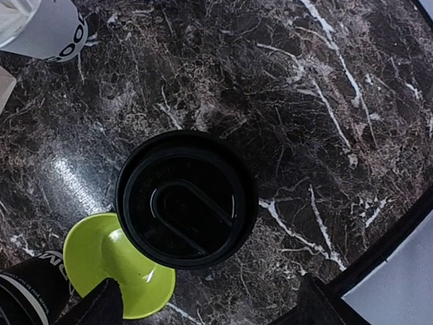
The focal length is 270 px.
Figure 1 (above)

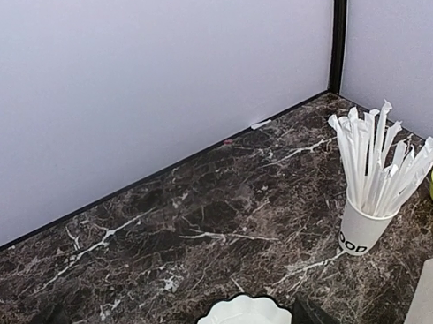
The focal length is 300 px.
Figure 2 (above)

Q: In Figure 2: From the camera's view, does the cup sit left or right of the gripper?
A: right
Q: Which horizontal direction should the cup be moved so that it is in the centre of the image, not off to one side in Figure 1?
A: right
